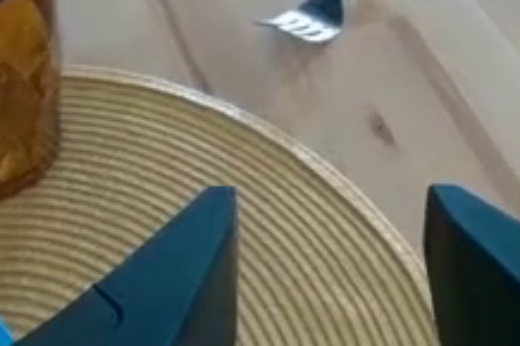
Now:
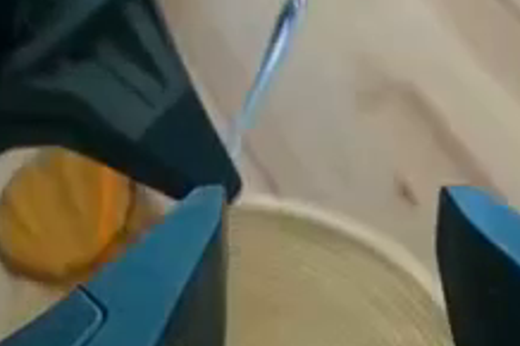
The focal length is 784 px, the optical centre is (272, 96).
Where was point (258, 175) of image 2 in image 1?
[185, 63]
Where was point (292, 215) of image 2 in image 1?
[224, 117]
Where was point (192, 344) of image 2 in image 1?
on the gripper
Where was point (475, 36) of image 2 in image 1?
out of view
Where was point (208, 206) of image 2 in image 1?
on the gripper
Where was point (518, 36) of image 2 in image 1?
out of view
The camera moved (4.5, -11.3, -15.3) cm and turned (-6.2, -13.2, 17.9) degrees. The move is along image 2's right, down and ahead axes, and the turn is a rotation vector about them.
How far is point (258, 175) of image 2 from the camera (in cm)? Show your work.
In image 1: (185, 63)
Lens distortion: small
Without the rotation = (185, 63) rotated by (6.2, 13.2, -17.9) degrees = (344, -21)
Shift in y = -21 - 175 = -196 px
Pixels from centre = -21 - 96 = -117 px
Depth = (focal length · move down - pixels from centre · move ahead) / shift = (784 · (-11.3) - (-117) · (-15.3)) / (-196) = (-8859.2 - 1790.1) / (-196) = -10649.3 / (-196) = 54.3 cm
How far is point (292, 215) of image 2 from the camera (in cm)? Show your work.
In image 1: (224, 117)
Lens distortion: small
Without the rotation = (224, 117) rotated by (6.2, 13.2, -17.9) degrees = (399, 18)
Shift in y = 18 - 215 = -197 px
Pixels from centre = 18 - 96 = -78 px
Depth = (focal length · move down - pixels from centre · move ahead) / shift = (784 · (-11.3) - (-78) · (-15.3)) / (-197) = (-8859.2 - 1193.4) / (-197) = -10052.6 / (-197) = 51.0 cm
